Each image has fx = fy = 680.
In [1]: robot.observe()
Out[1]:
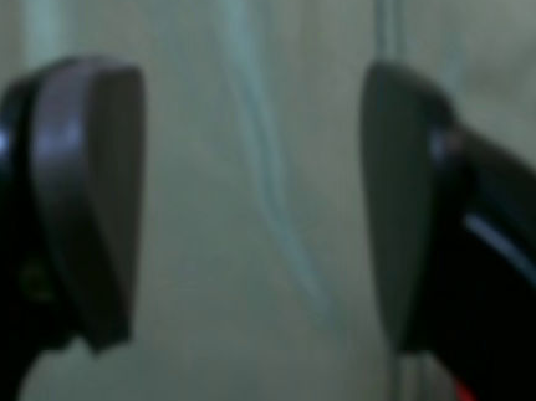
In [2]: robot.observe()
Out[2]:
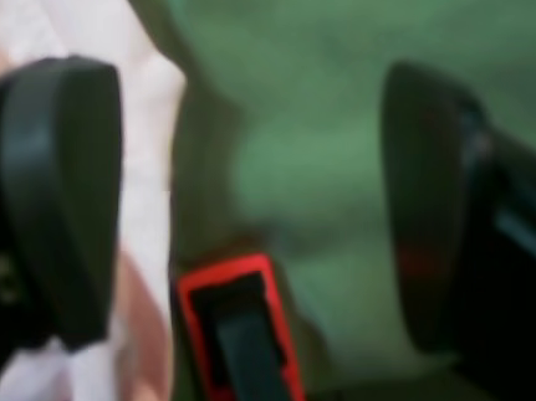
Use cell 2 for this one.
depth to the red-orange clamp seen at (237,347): 18.0 centimeters
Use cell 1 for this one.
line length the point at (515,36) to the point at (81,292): 20.6 centimeters
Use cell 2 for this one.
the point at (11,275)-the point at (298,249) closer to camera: the point at (11,275)
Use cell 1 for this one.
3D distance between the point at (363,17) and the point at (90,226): 17.3 centimeters
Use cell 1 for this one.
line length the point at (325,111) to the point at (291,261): 5.2 centimeters
